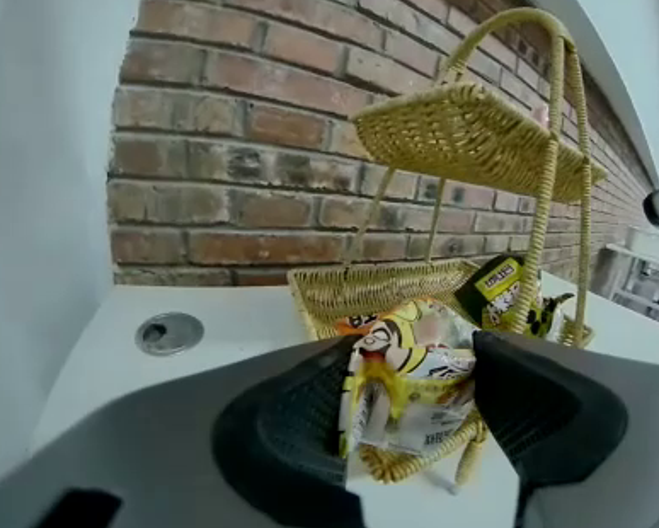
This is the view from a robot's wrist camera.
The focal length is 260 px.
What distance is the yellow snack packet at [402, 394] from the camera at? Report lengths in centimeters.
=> About 8.1cm.
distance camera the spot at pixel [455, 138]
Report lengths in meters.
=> Depth: 0.106m.
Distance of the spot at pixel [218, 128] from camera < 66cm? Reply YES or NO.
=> YES
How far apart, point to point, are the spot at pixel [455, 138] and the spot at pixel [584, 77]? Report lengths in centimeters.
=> Somewhere around 104.8cm.
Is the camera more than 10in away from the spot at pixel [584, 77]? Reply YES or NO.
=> YES
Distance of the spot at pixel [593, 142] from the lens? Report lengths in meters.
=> It's 0.603m away.
